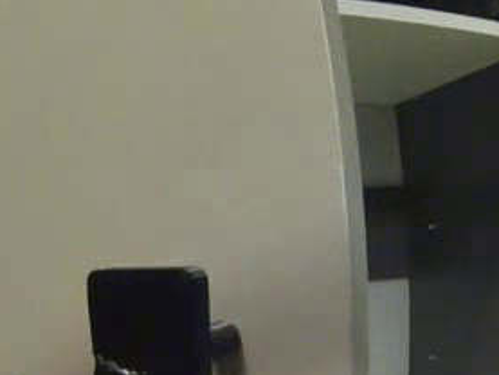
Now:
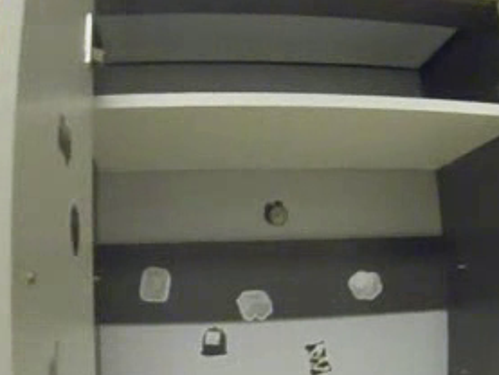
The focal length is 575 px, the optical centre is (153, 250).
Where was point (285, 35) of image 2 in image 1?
out of view
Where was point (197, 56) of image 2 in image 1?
out of view
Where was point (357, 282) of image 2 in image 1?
hidden
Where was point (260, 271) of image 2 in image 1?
hidden
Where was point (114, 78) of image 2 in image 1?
out of view
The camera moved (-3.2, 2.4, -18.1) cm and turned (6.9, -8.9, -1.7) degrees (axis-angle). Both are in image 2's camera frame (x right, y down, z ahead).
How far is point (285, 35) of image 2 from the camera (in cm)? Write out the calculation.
Same point in image 1: out of view, so can't triangulate
Estimated depth ≈ 67.8 cm
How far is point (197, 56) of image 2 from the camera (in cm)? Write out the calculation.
Same point in image 1: out of view, so can't triangulate
Estimated depth ≈ 76.1 cm
